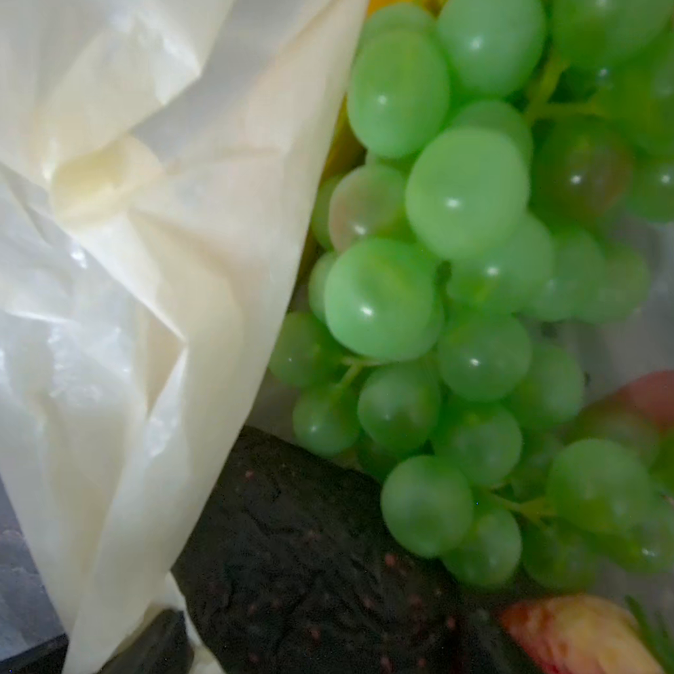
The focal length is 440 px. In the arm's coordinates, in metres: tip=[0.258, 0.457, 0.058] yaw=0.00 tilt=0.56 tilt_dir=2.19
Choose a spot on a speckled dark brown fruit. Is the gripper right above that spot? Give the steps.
Speckled dark brown fruit: at (321, 612)
Going straight down, the gripper lands at: (321, 630)
Error right in the picture ~ 0.001 m
Error up in the picture ~ 0.005 m
Picture right, in the arm's axes = (cos(yaw), sin(yaw)) = (cos(0.00), sin(0.00)) = (1.000, 0.000)
Picture up, in the arm's axes = (-sin(yaw), cos(yaw)) = (0.000, 1.000)
Move = error right * picture right + error up * picture up = 0.001 * (1.000, 0.000) + 0.005 * (0.000, 1.000) = (0.001, 0.005) m
Goal = tip + move = (0.258, 0.457) + (0.001, 0.005) = (0.259, 0.462) m
Distance to move = sqrt(0.001**2 + 0.005**2) = 0.005 m
Lined up (within 0.02 m)? 0.005 < 0.02, so yes
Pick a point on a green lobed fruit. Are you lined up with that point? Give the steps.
Green lobed fruit: at (426, 495)
Going straight down, the gripper lands at: (321, 630)
Error right in the picture ~ 0.022 m
Error up in the picture ~ 0.029 m
Picture right, in the arm's axes = (cos(yaw), sin(yaw)) = (cos(0.00), sin(0.00)) = (1.000, 0.000)
Picture up, in the arm's axes = (-sin(yaw), cos(yaw)) = (0.000, 1.000)
Move = error right * picture right + error up * picture up = 0.022 * (1.000, 0.000) + 0.029 * (0.000, 1.000) = (0.022, 0.029) m
Goal = tip + move = (0.258, 0.457) + (0.022, 0.029) = (0.280, 0.486) m
Distance to move = sqrt(0.022**2 + 0.029**2) = 0.036 m
Lined up (within 0.02 m)? 0.036 >= 0.02, so no
